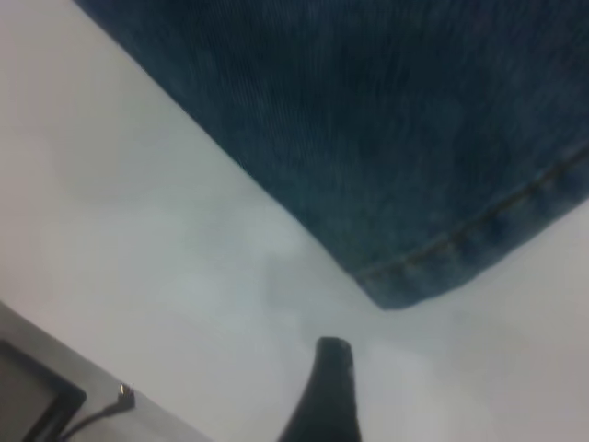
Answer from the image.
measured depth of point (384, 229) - 7.5 in
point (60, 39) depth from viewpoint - 7.3 in
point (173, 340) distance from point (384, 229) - 3.6 in
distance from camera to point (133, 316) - 8.4 in
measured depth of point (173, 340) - 8.4 in
